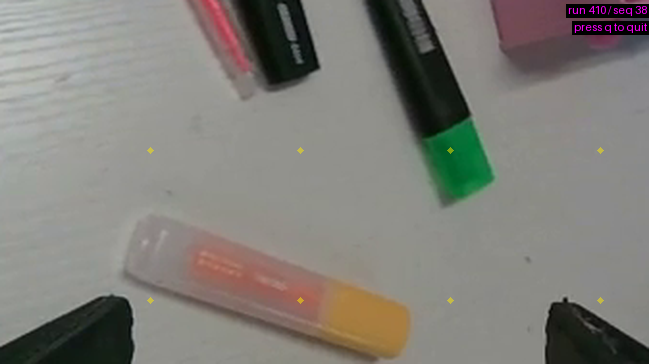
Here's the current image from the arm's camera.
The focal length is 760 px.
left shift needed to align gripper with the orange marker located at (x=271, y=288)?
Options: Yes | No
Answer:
Yes
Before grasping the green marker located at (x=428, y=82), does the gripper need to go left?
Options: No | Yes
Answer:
No
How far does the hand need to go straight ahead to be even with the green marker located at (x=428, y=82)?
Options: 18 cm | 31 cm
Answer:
18 cm
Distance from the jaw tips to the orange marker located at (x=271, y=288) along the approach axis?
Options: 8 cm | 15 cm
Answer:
8 cm
